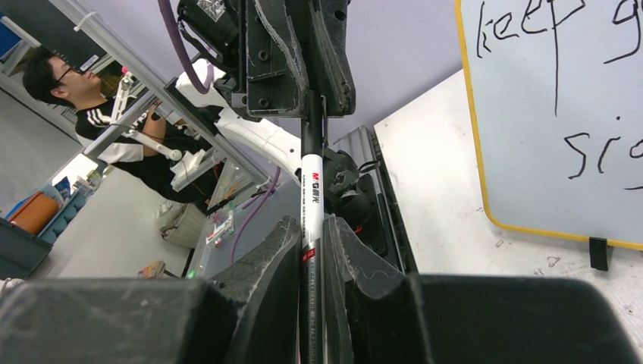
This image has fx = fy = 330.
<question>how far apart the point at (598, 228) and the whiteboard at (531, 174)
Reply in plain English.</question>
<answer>approx 7.7 cm</answer>
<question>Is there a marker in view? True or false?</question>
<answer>True</answer>
